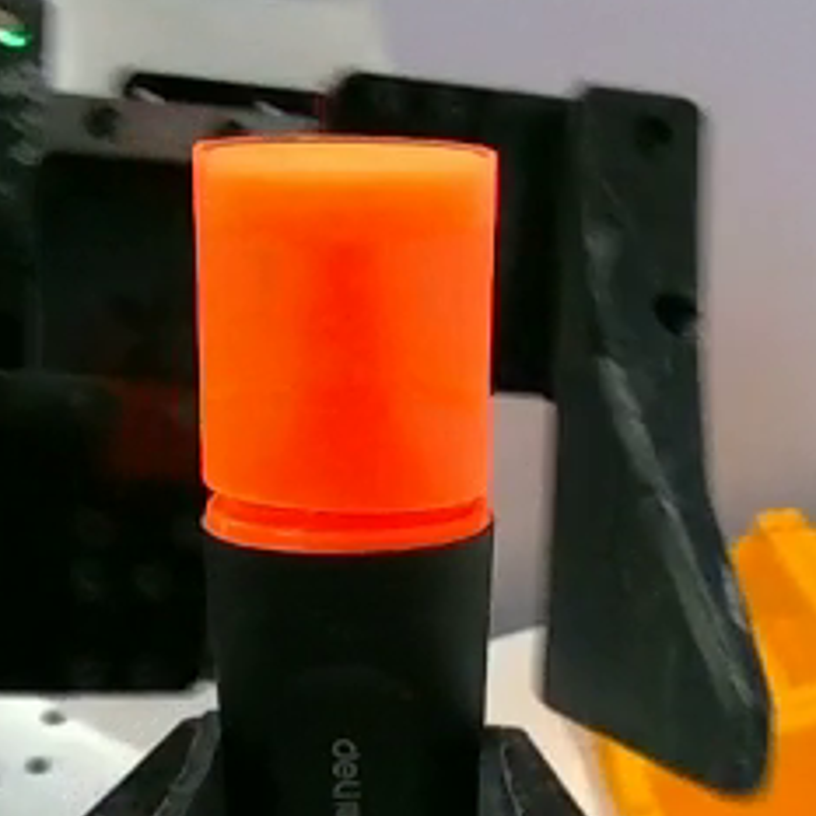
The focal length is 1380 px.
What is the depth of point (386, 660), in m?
0.13
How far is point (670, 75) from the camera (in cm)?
68.3
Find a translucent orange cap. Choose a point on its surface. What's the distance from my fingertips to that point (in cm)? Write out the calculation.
Where the fingertips would meet: at (350, 759), depth ≈ 14.9 cm
Translucent orange cap: at (341, 250), depth ≈ 11.5 cm
Ahead = object depth − fingertip depth = 11.5 − 14.9 = -3.4 cm
Right of the fingertips ≈ 0.1 cm
Down from the fingertips ≈ -4.7 cm
Straight-line distance = √(ahead² + right² + down²) = √((-3.4)² + 0.1² + (-4.7)²) = 5.8 cm
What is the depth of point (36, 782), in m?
0.49
